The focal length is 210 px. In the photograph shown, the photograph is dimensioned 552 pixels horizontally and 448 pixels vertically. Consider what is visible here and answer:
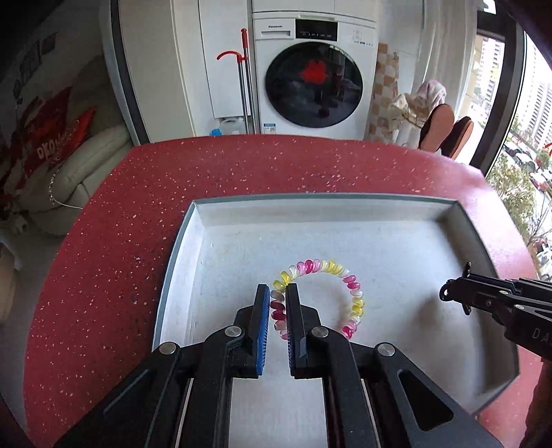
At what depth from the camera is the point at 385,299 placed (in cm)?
15.2

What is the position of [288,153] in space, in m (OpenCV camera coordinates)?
(0.015, -0.118, 0.291)

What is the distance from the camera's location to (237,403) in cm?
10.9

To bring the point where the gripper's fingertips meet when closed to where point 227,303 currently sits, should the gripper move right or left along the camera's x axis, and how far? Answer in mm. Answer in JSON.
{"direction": "left", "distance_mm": 39}

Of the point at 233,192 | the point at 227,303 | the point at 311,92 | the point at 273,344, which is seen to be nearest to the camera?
the point at 273,344

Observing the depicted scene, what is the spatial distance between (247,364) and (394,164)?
324mm

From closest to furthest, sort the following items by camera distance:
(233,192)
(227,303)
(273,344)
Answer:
1. (273,344)
2. (227,303)
3. (233,192)

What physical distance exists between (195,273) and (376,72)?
1.250m

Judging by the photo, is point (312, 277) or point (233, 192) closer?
point (312, 277)

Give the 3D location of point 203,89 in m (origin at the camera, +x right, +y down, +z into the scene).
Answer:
(-0.386, -0.749, 0.852)

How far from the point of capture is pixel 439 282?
0.156 m

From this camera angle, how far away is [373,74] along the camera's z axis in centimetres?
78.3

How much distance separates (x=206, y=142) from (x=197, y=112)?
2.371 ft

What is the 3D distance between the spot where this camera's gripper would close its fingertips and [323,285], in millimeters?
47

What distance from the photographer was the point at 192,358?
6.4 cm

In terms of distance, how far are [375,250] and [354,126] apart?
43.22 inches

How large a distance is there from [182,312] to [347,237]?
0.513 ft

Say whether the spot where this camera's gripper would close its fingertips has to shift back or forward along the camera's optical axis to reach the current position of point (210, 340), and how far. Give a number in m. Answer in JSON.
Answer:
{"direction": "back", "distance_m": 0.063}

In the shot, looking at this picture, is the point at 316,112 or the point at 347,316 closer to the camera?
the point at 347,316

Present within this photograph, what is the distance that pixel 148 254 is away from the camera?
7.47 inches

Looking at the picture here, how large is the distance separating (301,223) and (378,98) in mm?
1159

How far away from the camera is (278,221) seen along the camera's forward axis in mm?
202

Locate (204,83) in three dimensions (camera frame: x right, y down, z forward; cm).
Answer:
(-38.4, -79.6, 85.2)

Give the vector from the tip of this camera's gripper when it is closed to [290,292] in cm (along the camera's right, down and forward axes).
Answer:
(0.6, -0.6, -2.4)

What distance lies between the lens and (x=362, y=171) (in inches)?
10.37

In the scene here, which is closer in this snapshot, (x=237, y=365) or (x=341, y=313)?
(x=237, y=365)

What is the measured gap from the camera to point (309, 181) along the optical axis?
0.818ft
